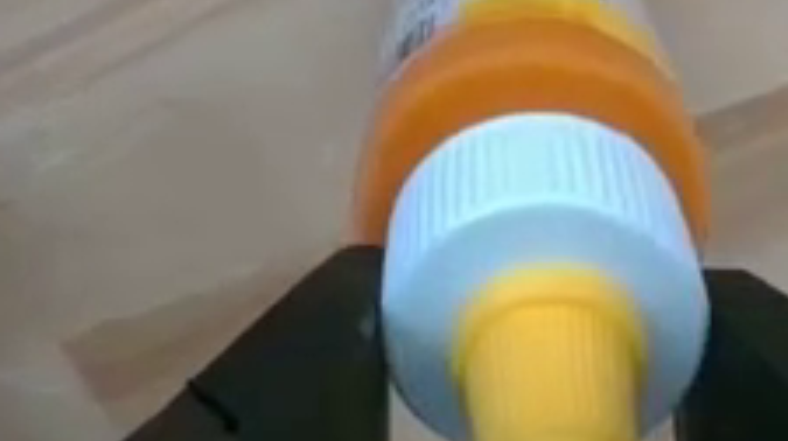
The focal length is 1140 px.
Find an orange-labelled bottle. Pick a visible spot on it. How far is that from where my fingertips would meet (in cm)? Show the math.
Where the fingertips would meet: at (545, 304), depth: about 11.0 cm
Orange-labelled bottle: at (527, 194), depth: about 8.9 cm
Forward = object depth - fingertip depth = 8.9 - 11.0 = -2.1 cm
Right of the fingertips: about -0.3 cm
Down from the fingertips: about -1.2 cm
Total distance = sqrt(forward^2 + right^2 + down^2) = sqrt((-2.1)^2 + (-0.3)^2 + (-1.2)^2) = 2.4 cm
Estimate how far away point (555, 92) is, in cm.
10.2
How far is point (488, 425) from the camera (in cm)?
8.2
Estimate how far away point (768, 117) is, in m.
0.186
